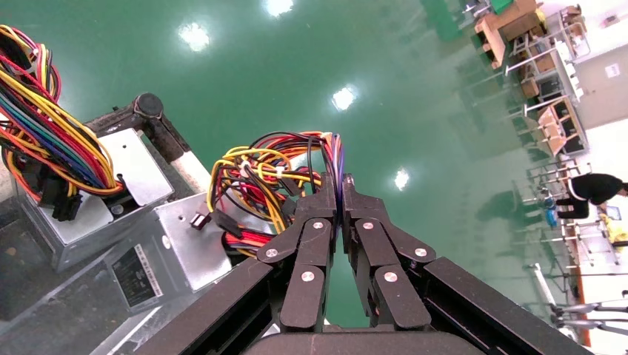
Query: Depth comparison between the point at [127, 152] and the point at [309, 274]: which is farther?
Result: Of the pair the point at [127, 152] and the point at [309, 274], the one farther out is the point at [127, 152].
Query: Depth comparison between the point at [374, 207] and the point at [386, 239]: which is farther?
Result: Of the pair the point at [374, 207] and the point at [386, 239], the one farther out is the point at [374, 207].
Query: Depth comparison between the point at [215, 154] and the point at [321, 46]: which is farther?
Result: Of the pair the point at [215, 154] and the point at [321, 46], the one farther out is the point at [321, 46].
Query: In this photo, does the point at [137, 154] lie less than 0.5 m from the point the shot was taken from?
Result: yes
